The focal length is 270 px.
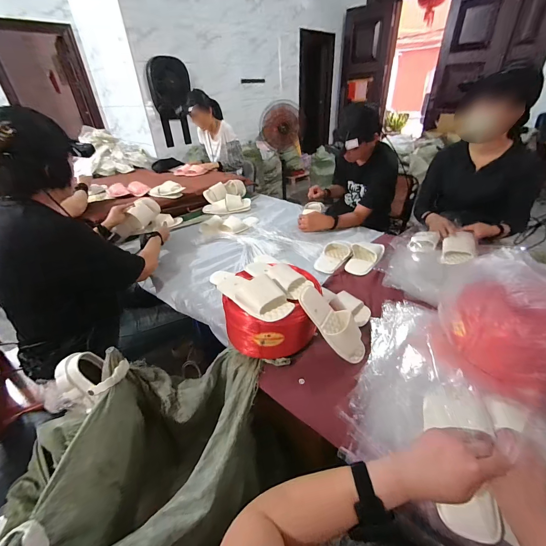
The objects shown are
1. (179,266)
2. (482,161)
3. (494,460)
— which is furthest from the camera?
(482,161)

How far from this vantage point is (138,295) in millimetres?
1076

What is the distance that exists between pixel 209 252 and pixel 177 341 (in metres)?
0.748

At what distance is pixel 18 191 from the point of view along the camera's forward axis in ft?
2.514

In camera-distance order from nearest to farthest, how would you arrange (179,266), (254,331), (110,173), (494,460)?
(494,460) → (254,331) → (179,266) → (110,173)

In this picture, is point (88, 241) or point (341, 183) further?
point (341, 183)

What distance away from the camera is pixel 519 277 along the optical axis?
0.668 meters

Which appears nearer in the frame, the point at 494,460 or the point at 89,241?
the point at 494,460

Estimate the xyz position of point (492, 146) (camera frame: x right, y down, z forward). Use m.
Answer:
(0.977, -0.565, 1.210)

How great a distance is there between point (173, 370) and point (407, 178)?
1.990 metres

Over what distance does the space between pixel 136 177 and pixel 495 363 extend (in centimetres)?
236.0

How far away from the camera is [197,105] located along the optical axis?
2.098m

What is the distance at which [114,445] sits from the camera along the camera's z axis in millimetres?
638

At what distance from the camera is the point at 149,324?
1067mm

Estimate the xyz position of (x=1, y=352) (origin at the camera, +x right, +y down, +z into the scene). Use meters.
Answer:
(-1.111, 0.325, 1.112)

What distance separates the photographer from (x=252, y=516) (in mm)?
348

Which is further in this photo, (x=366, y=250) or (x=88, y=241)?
(x=366, y=250)

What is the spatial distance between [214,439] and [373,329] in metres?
0.509

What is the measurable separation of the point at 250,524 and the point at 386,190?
6.058 ft

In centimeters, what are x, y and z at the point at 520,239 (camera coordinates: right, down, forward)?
(134.0, -17.9, 146.8)

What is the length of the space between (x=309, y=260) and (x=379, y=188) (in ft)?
3.073

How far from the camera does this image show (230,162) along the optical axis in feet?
7.651

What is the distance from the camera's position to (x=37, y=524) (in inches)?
17.47
